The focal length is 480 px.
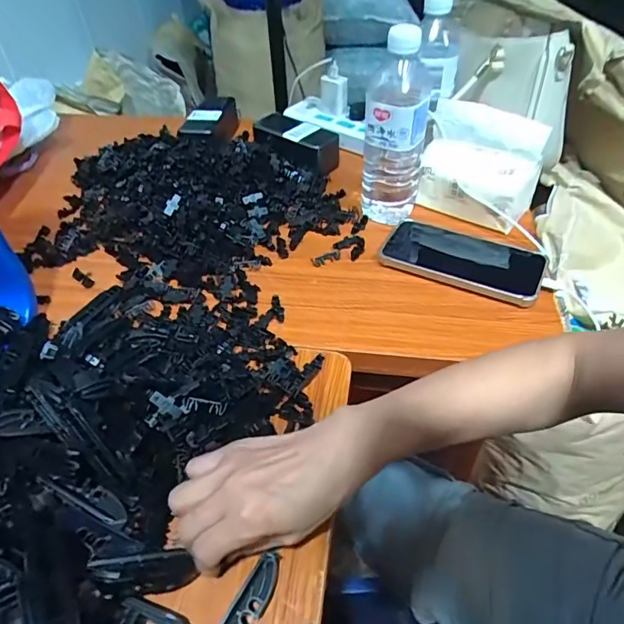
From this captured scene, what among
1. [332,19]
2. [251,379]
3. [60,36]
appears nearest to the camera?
[251,379]

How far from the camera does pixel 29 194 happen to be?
2.195ft

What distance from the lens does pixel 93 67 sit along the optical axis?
38.88 inches

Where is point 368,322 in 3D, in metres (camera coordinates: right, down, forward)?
(0.057, 0.011, 0.479)

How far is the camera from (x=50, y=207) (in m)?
0.640

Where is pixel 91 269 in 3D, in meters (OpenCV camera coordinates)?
(-0.255, -0.049, 0.551)

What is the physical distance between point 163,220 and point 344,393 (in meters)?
0.302

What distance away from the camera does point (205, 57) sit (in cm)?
177.3

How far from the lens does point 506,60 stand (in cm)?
56.1

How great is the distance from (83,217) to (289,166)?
0.276m

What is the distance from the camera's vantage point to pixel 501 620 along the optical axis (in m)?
0.430

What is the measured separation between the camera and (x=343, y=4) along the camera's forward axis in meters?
1.391

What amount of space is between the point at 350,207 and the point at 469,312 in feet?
0.716

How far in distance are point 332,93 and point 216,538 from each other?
2.125 feet

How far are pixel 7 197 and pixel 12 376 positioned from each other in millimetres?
399

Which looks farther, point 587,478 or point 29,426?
point 587,478

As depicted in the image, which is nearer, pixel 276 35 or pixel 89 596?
pixel 89 596

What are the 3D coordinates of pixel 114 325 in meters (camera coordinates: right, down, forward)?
(-0.185, 0.012, 0.448)

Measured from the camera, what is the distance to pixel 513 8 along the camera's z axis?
61.1 centimetres

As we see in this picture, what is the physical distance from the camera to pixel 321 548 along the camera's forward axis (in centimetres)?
33.3

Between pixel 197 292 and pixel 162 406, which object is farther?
pixel 197 292

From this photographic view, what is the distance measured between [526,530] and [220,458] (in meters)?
0.332

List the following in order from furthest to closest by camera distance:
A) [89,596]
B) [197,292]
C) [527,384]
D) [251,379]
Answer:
[197,292], [251,379], [527,384], [89,596]
